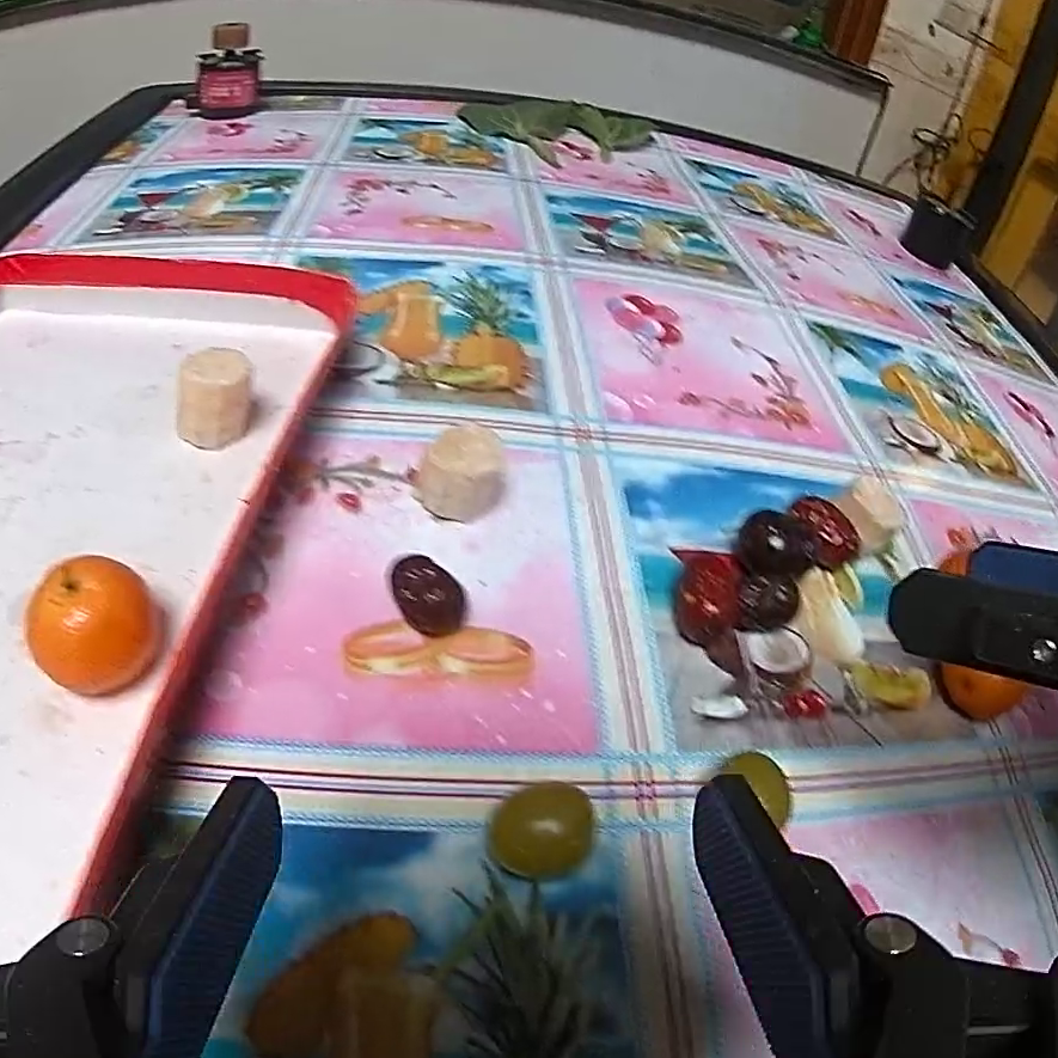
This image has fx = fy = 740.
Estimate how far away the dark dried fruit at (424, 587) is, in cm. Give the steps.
Actual span ~ 2.5 cm
Endpoints: (409, 556), (447, 633)
Span in the image = sqrt((447 - 409)**2 + (633 - 556)**2) = 86 px
Distance from the camera = focal length * actual span / span in the image = 740 * 2.5 / 86 = 21.5 cm
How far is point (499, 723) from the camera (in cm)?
19.9
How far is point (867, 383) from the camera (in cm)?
36.3
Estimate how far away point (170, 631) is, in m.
0.198
